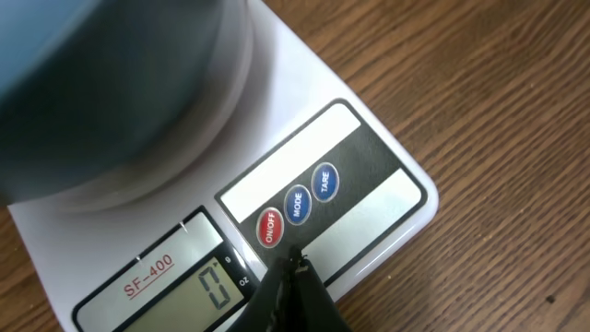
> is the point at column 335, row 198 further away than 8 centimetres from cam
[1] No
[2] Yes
2
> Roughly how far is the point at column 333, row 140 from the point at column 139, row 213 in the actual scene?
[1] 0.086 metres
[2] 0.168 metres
1
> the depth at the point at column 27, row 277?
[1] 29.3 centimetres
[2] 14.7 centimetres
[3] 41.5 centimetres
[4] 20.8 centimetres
2
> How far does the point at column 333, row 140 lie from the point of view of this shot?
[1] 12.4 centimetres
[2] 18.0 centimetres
1
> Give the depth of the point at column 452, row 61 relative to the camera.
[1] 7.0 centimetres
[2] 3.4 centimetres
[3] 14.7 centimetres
3
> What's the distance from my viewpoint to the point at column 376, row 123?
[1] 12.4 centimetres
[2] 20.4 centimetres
1
